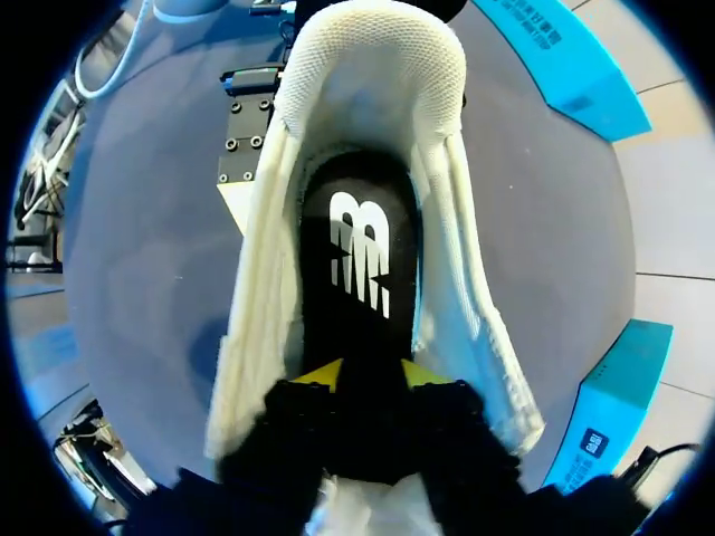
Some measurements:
### depth from camera for the point at (179, 267)
No need to be exact.
121 mm.

### Compute the depth of the point at (574, 310) in camera coordinates. No need to be exact.
205 mm.

### Please verify whether the lens is less than 250 mm from the black insole at (360, 247).
Yes.

### I want the one farther from the camera, the point at (380, 255) or the point at (241, 191).
The point at (380, 255).

### the point at (316, 200) further than 60 mm from cam
Yes.

